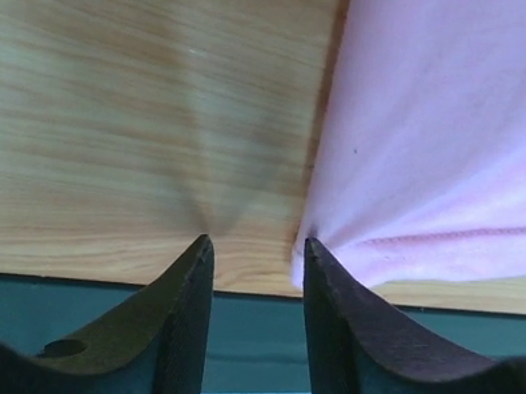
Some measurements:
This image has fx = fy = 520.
how much distance between gripper fingers and the pink cloth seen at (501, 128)
1. 295 mm
2. 35 mm
3. 145 mm
4. 72 mm
4.
